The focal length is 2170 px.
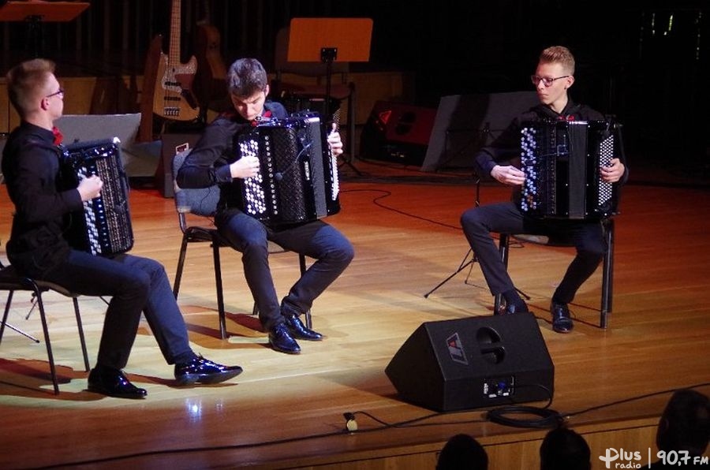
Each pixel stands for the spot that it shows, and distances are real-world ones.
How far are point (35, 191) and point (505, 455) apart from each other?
1923mm

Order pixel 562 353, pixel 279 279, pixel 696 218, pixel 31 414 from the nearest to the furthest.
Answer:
pixel 31 414 → pixel 562 353 → pixel 279 279 → pixel 696 218

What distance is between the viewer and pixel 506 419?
7696mm

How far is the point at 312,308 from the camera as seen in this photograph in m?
10.5

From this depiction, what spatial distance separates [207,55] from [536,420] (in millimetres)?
9141

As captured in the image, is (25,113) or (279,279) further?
(279,279)

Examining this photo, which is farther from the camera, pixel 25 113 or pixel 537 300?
pixel 537 300

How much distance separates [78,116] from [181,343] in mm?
5180

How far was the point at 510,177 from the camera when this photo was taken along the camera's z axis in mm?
9840

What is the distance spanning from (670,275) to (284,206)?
305 cm

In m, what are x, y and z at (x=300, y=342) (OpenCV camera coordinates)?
(-0.24, 0.47, 9.55)

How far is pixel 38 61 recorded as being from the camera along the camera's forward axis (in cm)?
798

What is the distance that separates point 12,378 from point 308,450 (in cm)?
182

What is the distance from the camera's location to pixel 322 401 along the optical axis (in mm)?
8190

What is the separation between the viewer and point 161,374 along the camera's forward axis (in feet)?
28.7

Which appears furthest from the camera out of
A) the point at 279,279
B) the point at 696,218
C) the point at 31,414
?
the point at 696,218

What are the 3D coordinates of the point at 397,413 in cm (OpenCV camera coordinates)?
(15, 66, 797)

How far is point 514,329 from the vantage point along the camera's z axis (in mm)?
8211

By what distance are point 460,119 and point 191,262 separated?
16.9ft

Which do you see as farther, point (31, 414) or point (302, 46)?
point (302, 46)

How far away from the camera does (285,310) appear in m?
9.66

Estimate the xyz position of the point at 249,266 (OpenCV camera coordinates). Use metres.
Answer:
(-0.45, 0.14, 9.35)

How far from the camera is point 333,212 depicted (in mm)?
9699
